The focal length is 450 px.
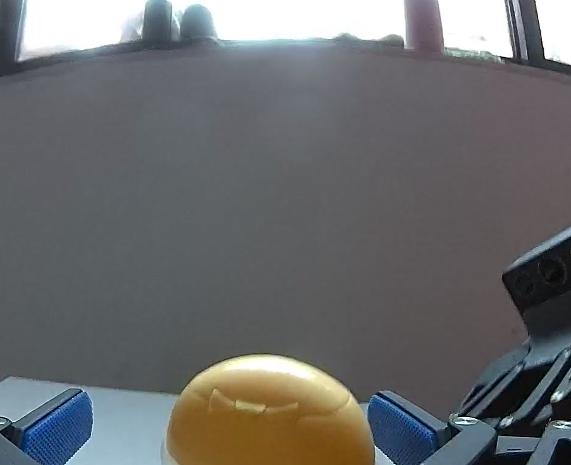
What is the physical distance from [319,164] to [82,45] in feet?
2.117

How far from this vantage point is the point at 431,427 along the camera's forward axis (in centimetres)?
10.4

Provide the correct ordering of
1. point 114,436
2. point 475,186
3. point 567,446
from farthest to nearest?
point 475,186 → point 114,436 → point 567,446

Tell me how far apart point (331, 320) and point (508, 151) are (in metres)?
0.470

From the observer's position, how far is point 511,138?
78.7 centimetres

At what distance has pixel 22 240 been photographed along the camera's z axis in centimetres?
82.2

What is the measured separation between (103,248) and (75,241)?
0.208 ft

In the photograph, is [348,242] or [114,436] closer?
[114,436]

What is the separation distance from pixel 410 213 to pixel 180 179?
16.45 inches

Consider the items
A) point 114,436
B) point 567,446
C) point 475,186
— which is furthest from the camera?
point 475,186

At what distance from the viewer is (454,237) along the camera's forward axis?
794mm

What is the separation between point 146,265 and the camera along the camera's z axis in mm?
815

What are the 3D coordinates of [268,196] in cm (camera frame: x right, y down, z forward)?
(-3.0, -6.3, 80.4)

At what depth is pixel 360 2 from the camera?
0.901m

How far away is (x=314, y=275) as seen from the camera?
2.637 feet

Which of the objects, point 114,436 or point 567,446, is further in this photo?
point 114,436

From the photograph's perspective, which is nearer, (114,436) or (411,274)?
(114,436)

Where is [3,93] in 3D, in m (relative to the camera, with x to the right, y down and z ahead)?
(-0.599, -0.323, 0.820)

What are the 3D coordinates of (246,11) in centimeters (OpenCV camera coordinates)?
(-7.4, -48.9, 91.5)

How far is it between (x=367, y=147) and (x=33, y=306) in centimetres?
72.8

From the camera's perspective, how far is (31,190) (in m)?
0.820

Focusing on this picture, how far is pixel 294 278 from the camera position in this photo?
805 millimetres

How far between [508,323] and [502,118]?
0.388 meters
